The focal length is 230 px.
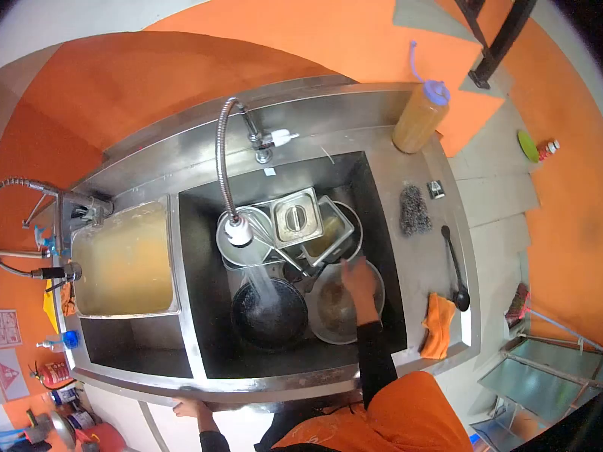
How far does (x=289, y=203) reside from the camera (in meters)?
0.764

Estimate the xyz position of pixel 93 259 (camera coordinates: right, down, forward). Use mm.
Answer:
(-795, 117, 609)

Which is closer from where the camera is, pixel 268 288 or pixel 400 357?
pixel 400 357

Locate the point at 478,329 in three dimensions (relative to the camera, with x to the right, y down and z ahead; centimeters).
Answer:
(48.2, 26.5, 43.5)

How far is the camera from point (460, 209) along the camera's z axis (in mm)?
488

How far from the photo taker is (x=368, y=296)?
0.447 meters

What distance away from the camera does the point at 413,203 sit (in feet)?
1.621

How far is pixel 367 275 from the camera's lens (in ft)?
1.622

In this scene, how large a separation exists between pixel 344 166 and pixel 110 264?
3.024ft

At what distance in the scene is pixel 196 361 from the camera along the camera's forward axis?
464mm

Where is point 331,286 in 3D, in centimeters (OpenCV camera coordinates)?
(10.2, 20.0, 75.2)

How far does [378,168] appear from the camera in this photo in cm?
55.5

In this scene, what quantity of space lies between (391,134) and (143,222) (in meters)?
0.882

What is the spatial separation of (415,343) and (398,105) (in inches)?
24.25

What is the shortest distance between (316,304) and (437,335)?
40.8 cm

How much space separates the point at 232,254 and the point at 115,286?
0.511m

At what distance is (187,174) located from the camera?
567 mm

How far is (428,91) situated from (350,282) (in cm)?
42.5

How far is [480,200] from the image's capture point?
3.440 ft
